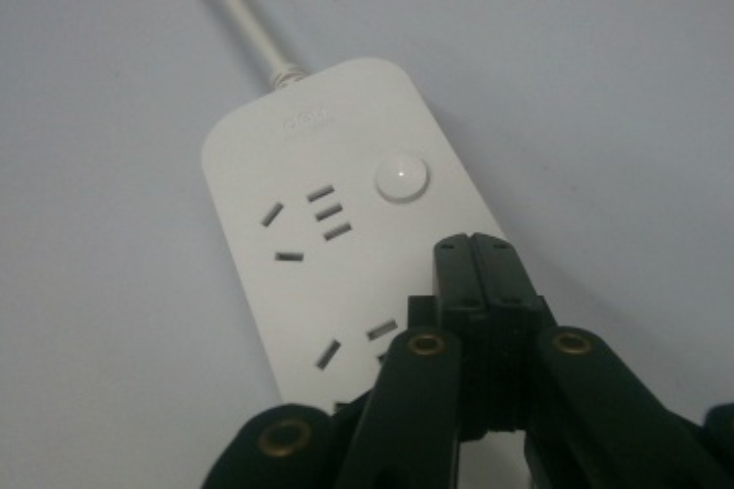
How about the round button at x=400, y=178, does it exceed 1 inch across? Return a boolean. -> false
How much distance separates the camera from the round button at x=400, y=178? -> In this image, the depth of the round button at x=400, y=178 is roughly 0.120 meters.
